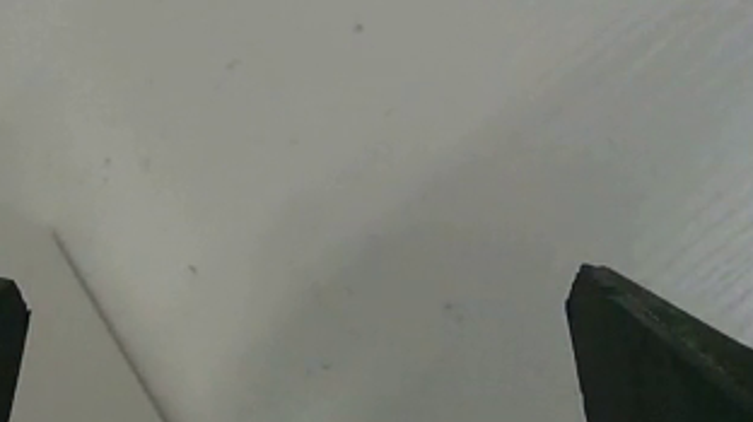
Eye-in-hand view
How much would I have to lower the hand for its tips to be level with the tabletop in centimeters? Roughly 9.3 cm
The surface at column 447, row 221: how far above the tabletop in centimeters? Roughly 0.0 cm
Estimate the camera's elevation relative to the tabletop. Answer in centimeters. Roughly 21.4 cm
